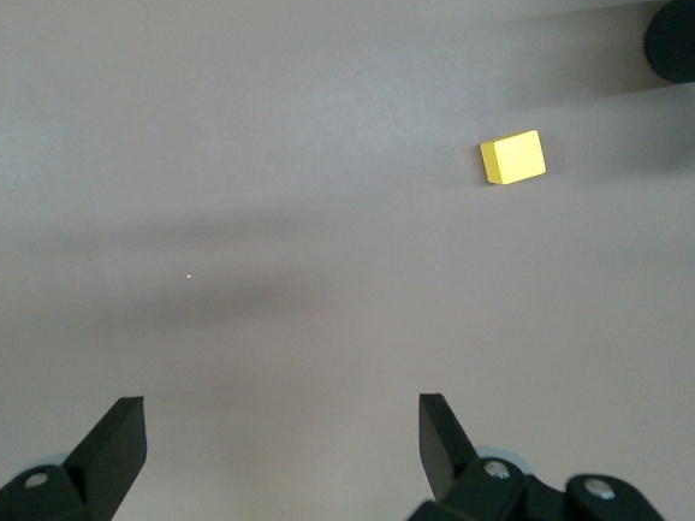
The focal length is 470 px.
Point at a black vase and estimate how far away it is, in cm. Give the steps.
Pixel: (669, 40)
Edges: (669, 3), (669, 80)
Span in the image = 80 - 3 = 77 px
Real span ~ 8.2 cm
Depth = focal length * real span / span in the image = 470 * 8.2 / 77 = 50.1 cm
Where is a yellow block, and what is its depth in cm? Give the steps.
Pixel: (515, 159)
Edges: (508, 136), (518, 179)
Span in the image = sqrt((518 - 508)**2 + (179 - 136)**2) = 44 px
Real span ~ 5.0 cm
Depth = focal length * real span / span in the image = 470 * 5.0 / 44 = 53.4 cm
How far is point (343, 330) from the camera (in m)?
0.595
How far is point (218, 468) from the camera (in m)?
0.628
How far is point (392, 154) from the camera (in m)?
0.562
